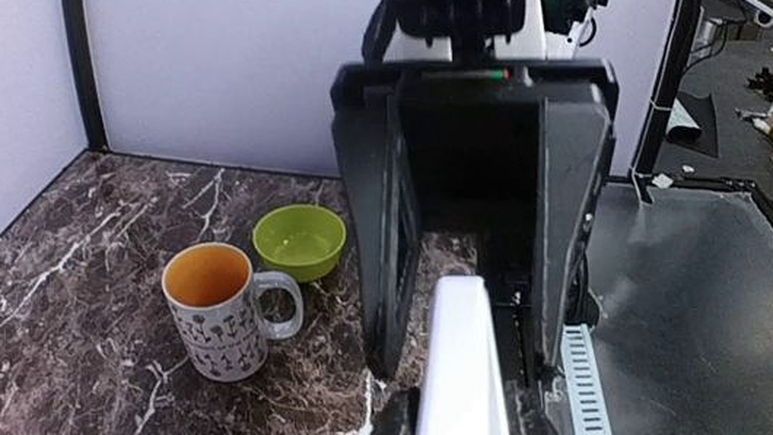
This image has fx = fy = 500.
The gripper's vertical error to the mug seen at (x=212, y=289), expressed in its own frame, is 22.3 cm down.
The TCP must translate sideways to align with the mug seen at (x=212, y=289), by 24.1 cm to the left.
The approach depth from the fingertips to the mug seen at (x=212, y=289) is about 28.3 cm.
